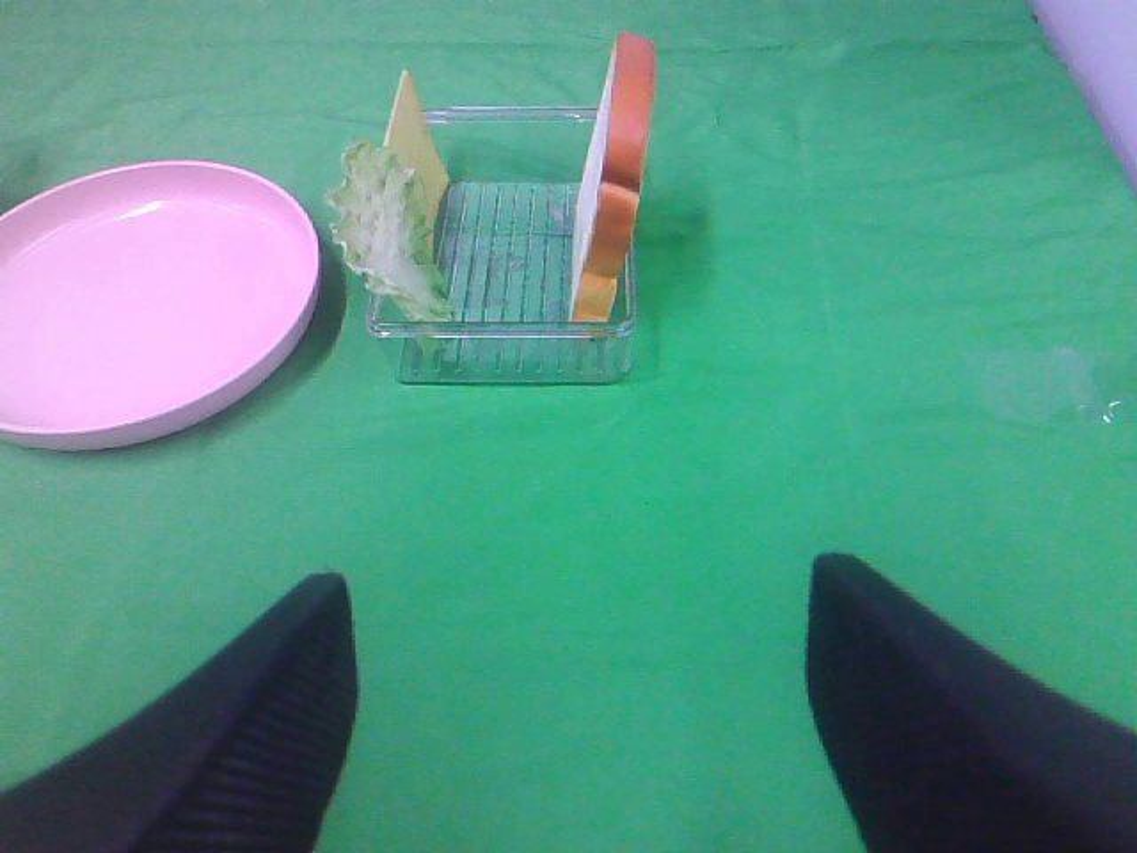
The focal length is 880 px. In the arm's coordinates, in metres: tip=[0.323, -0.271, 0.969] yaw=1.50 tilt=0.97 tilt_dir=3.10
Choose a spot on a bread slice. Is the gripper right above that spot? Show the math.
Bread slice: pixel (606, 203)
Spot straight below the gripper: below the picture
Offset right in the picture ≈ 0.018 m
Offset up in the picture ≈ 0.267 m
Picture right, in the arm's axes = (cos(yaw), sin(yaw)) = (cos(1.50), sin(1.50)) = (0.071, 0.997)
Picture up, in the arm's axes = (-sin(yaw), cos(yaw)) = (-0.997, 0.071)
Move = offset right · picture right + offset up · picture up = 0.018 · (0.071, 0.997) + 0.267 · (-0.997, 0.071) = (-0.265, 0.037) m
Target = tip + move = (0.323, -0.271) + (-0.265, 0.037) = (0.058, -0.234) m
Length of the move = √((-0.265)² + 0.037²) = 0.268 m
Lined up (within 0.02 m)? 0.268 ≥ 0.02, so no
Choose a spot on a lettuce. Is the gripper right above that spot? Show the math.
Lettuce: pixel (381, 231)
Spot straight below the gripper: below the picture
Offset right in the picture ≈ -0.093 m
Offset up in the picture ≈ 0.274 m
Picture right, in the arm's axes = (cos(yaw), sin(yaw)) = (cos(1.50), sin(1.50)) = (0.071, 0.997)
Picture up, in the arm's axes = (-sin(yaw), cos(yaw)) = (-0.997, 0.071)
Move = offset right · picture right + offset up · picture up = -0.093 · (0.071, 0.997) + 0.274 · (-0.997, 0.071) = (-0.280, -0.073) m
Target = tip + move = (0.323, -0.271) + (-0.280, -0.073) = (0.043, -0.344) m
Length of the move = √((-0.280)² + (-0.073)²) = 0.289 m
Lined up (within 0.02 m)? 0.289 ≥ 0.02, so no
